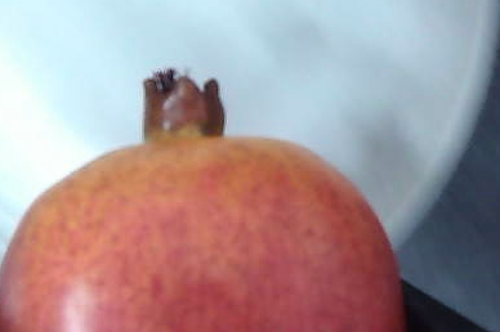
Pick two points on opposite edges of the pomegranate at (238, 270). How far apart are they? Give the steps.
Actual size ≈ 6.7 cm
Endpoints: (1, 270), (396, 270)
Size in the image = 396 − 1 = 395 px
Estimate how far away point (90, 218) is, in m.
0.090
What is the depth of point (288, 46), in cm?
18.2
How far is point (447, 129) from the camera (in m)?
0.178
